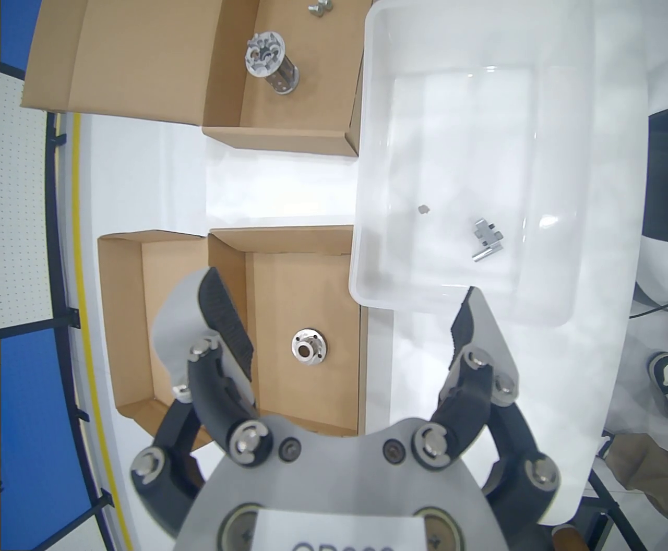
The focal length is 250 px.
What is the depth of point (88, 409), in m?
1.463
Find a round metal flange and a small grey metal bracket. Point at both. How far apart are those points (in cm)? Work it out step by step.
Round metal flange: pixel (309, 346), depth ≈ 35.7 cm
Small grey metal bracket: pixel (488, 241), depth ≈ 28.7 cm
Offset in the image plane ≈ 25.6 cm
Depth offset = 35.7 - 28.7 = 7.0 cm
Distance = √(offset in the image plane² + depth offset²) = √(25.6² + 7.0²) = 26.5 cm
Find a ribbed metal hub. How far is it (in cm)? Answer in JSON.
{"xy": [270, 66], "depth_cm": 29.5}
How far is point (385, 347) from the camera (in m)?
0.336
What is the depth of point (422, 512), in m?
0.049
